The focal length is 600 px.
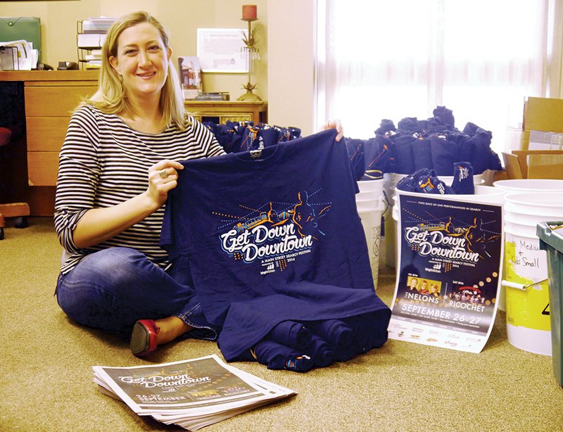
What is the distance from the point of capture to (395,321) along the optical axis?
184 centimetres

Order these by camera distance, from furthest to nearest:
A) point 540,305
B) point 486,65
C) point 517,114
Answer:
point 486,65 → point 517,114 → point 540,305

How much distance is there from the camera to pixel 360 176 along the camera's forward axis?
2.29 meters

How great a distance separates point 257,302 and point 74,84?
227 cm

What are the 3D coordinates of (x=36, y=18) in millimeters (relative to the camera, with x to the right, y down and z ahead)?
(-1556, -1256, 3842)

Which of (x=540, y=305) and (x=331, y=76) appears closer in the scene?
(x=540, y=305)

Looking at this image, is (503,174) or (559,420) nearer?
(559,420)

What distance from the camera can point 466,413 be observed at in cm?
130

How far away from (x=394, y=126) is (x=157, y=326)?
1455mm

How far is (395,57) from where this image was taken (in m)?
3.94

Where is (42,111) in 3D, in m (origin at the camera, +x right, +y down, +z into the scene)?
(-1.35, -0.59, 3.41)

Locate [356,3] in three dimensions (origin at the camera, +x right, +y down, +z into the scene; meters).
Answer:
(0.48, -1.38, 3.90)

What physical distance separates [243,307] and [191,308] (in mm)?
196

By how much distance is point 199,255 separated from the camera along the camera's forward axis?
5.48 ft

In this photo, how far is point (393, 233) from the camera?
2.51 m

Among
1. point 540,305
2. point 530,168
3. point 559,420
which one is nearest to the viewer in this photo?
point 559,420

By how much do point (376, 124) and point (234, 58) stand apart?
103 centimetres

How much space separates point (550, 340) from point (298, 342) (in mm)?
698

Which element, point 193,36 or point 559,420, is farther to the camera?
point 193,36

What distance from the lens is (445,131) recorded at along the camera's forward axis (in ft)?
8.15

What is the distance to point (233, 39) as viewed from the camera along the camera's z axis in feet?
12.9

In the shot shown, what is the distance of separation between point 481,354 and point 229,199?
2.66 ft

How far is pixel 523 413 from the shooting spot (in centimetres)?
130
